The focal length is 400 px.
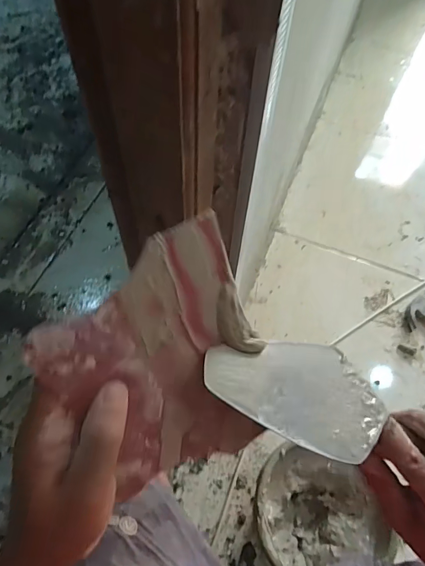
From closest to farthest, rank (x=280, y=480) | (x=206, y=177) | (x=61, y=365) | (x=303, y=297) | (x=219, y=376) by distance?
(x=61, y=365) → (x=219, y=376) → (x=206, y=177) → (x=280, y=480) → (x=303, y=297)

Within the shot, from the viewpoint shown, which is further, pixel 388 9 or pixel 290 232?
pixel 388 9

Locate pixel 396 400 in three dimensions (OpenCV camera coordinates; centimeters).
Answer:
(40.1, 25.7, 88.0)

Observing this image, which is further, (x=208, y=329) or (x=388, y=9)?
(x=388, y=9)

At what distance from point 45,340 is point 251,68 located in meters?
0.23

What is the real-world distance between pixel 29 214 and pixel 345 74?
3.572ft

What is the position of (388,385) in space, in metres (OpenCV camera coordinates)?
(0.388, 0.226, 0.889)

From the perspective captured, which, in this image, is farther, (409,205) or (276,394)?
(409,205)

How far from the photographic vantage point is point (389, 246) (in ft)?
3.48

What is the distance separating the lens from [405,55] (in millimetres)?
1333

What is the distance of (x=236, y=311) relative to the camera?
0.28 meters

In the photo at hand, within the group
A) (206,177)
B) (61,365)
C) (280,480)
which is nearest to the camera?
(61,365)

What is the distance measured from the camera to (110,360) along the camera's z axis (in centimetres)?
24.7

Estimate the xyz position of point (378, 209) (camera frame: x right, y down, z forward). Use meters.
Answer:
(0.453, -0.202, 1.100)

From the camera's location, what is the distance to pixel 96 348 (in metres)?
0.24

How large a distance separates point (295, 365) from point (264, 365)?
0.085ft

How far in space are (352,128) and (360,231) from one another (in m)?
0.38

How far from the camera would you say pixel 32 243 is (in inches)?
40.10

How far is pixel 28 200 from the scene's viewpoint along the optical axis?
1083 millimetres

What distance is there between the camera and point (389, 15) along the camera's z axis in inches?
57.06

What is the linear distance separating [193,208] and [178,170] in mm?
48

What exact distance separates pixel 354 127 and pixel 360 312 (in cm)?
62.2

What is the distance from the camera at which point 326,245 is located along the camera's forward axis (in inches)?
41.33
